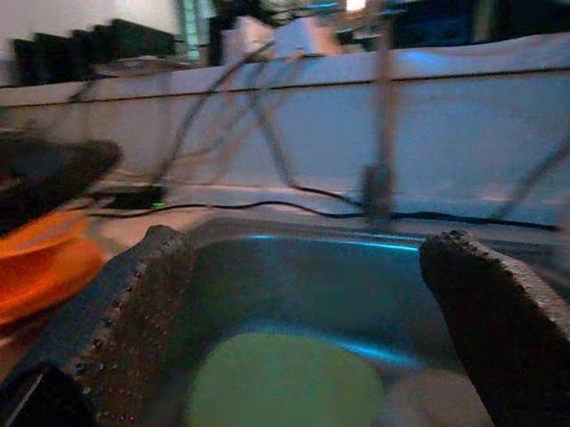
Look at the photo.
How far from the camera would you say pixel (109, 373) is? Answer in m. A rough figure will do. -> 0.06 m
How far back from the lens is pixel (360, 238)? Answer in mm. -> 463 mm
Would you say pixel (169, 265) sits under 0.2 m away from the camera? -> yes
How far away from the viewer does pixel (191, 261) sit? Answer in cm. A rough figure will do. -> 10 cm
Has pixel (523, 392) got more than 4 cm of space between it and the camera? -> yes
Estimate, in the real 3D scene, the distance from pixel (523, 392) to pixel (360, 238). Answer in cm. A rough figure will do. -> 40 cm
